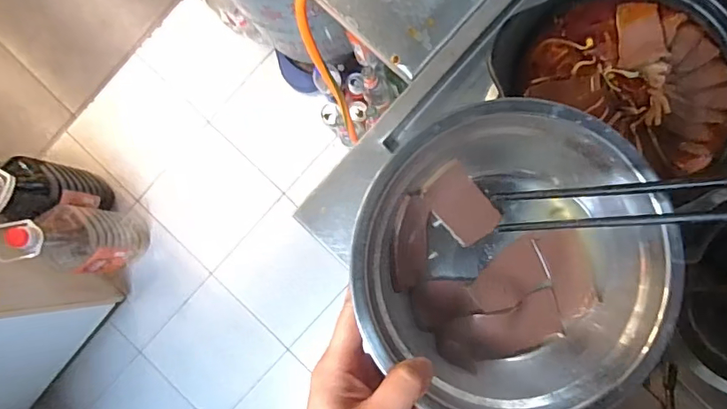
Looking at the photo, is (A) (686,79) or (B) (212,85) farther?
(B) (212,85)

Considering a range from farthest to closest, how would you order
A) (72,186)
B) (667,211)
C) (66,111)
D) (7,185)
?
(66,111)
(72,186)
(7,185)
(667,211)

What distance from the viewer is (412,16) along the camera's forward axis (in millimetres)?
567

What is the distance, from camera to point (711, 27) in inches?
15.72

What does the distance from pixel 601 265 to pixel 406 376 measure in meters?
0.166

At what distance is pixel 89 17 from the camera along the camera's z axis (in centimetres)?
173.2

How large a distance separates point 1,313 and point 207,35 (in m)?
0.830

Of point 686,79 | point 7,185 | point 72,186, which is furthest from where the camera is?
point 72,186

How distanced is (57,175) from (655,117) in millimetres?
1347

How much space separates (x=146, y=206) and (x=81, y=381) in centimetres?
49.3

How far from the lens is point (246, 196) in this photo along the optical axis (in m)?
1.407

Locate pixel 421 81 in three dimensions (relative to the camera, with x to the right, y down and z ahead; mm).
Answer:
(65, -132, 554)

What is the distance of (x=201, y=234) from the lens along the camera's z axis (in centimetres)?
141.3

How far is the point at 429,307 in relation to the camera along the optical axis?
1.080 feet

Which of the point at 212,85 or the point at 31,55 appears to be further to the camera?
the point at 31,55

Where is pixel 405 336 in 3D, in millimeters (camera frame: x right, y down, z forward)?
(27, 84, 309)

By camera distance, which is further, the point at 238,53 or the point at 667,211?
the point at 238,53

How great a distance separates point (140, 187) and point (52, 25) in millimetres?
722

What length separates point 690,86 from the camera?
0.388m

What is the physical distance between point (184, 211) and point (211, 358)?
40.9cm

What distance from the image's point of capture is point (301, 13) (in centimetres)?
80.2

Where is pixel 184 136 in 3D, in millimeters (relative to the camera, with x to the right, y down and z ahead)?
(-479, -178, 1442)

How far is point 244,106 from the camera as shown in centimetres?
140.1
